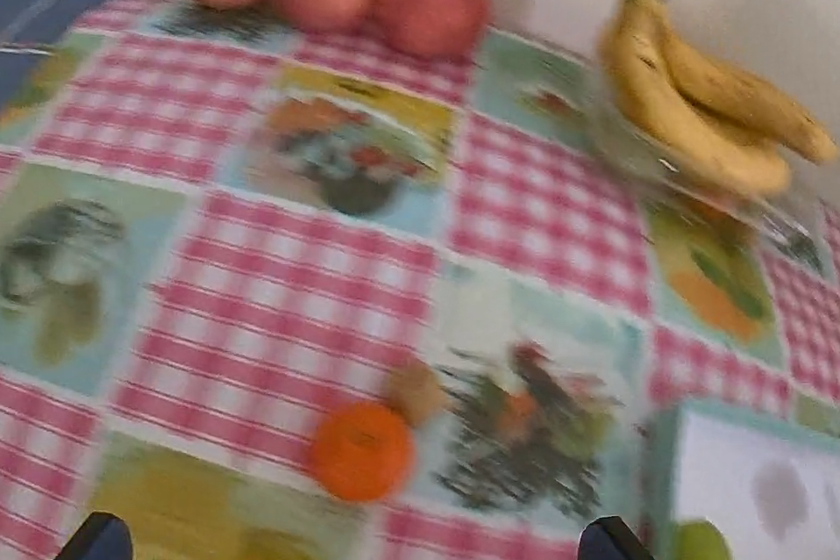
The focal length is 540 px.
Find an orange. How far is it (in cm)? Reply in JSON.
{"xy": [363, 444], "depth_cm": 19.2}
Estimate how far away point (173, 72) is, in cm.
29.7
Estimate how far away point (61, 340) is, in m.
0.22
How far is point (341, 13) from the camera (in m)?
0.31
